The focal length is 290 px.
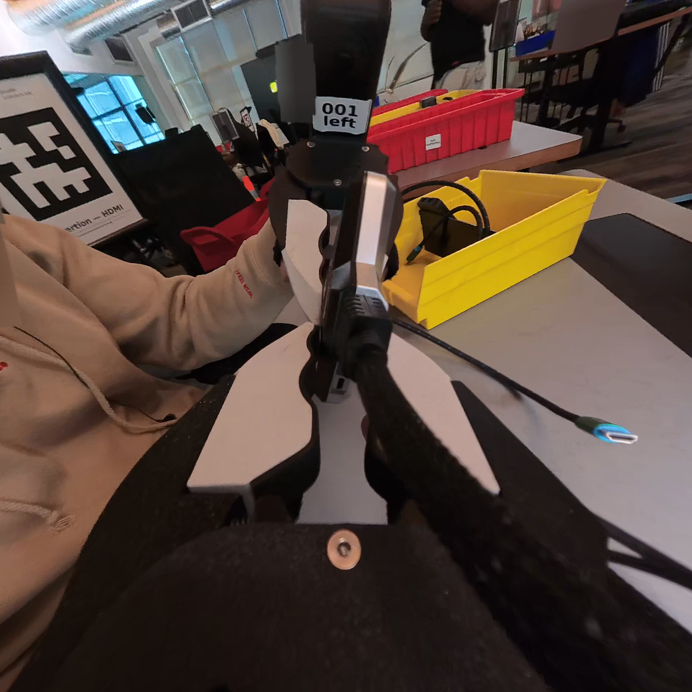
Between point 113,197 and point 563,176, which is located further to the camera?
point 113,197

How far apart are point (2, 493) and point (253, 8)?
25.076 ft

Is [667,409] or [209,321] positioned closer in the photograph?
[667,409]

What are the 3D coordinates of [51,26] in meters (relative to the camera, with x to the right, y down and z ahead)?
(-4.023, -4.357, 3.964)

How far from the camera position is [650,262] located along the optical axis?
387 millimetres

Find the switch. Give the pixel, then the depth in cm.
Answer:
(371, 224), 10.1 cm

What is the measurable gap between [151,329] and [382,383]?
41.7cm

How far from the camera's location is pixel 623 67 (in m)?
2.352

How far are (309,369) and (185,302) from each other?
38.0cm

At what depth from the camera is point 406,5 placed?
14.686ft

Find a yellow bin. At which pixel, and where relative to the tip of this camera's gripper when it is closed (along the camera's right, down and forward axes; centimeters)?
[505, 262], offset (21.1, -10.2, 23.8)

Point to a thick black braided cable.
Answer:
(393, 430)

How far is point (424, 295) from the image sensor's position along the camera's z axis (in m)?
0.351

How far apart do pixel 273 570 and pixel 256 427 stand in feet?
0.115

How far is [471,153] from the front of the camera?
78.5 centimetres

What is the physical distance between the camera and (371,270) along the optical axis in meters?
0.098

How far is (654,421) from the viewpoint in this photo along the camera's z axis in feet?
0.803

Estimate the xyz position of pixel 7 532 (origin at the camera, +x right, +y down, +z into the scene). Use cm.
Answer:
(-27.3, 15.0, 23.4)

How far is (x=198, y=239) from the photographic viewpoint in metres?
0.868

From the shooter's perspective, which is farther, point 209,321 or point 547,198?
point 547,198
